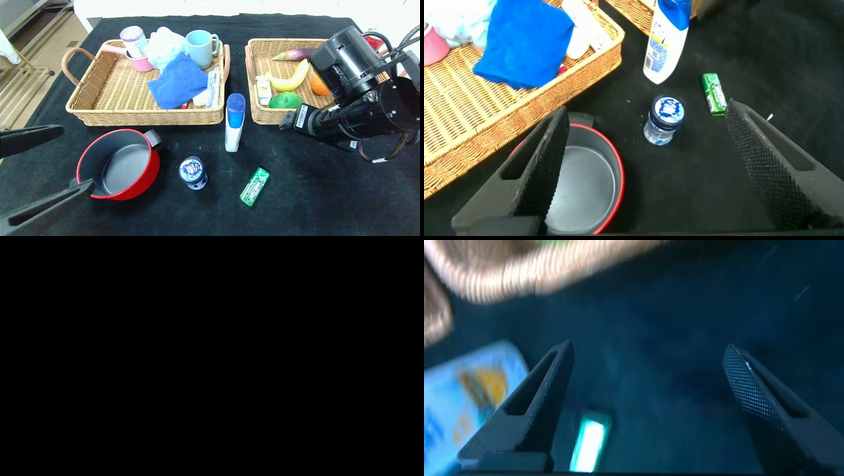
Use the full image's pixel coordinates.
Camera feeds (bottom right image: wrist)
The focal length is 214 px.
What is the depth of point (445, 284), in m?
0.19
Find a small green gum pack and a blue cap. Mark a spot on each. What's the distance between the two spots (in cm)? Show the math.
Small green gum pack: at (588, 444), depth ~ 22.2 cm
Blue cap: at (466, 398), depth ~ 15.2 cm
Gap in the image plane ~ 9.6 cm
Depth gap = 22.2 - 15.2 = 7.0 cm
Straight-line distance = sqrt(gap in the image plane**2 + depth gap**2) = sqrt(9.6**2 + 7.0**2) = 11.9 cm
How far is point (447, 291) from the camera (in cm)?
19.4
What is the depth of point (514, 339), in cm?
20.3
